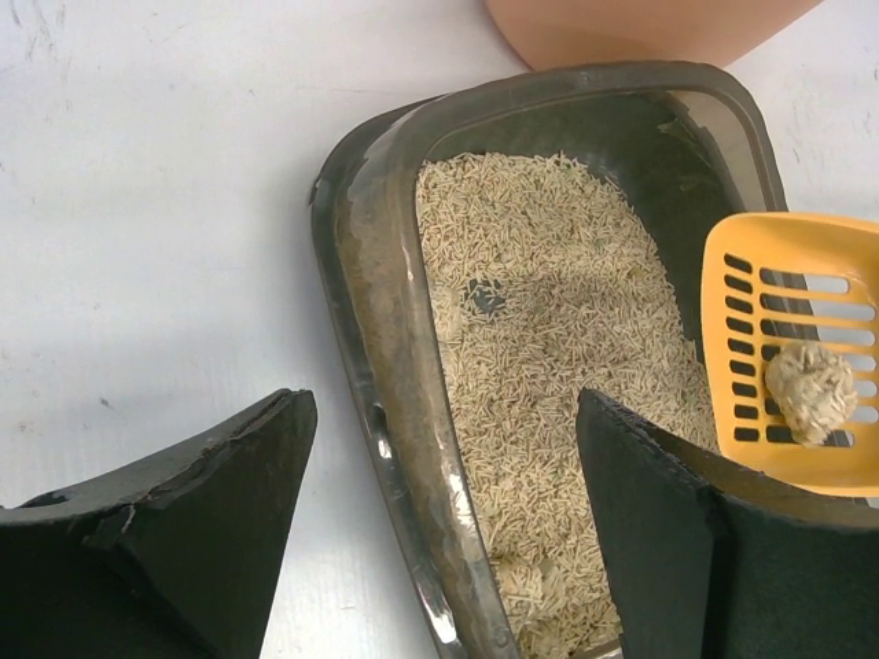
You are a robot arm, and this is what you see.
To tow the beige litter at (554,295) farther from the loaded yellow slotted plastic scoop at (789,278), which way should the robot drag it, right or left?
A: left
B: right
A
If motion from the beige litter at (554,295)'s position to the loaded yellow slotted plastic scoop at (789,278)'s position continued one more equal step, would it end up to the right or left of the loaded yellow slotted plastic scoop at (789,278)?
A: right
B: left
A
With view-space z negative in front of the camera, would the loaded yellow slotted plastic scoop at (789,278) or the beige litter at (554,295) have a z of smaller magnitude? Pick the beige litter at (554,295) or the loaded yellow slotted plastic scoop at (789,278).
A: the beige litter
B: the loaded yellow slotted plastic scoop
B
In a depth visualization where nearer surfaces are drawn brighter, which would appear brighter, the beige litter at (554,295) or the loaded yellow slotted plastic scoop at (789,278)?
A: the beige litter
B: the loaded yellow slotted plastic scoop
B
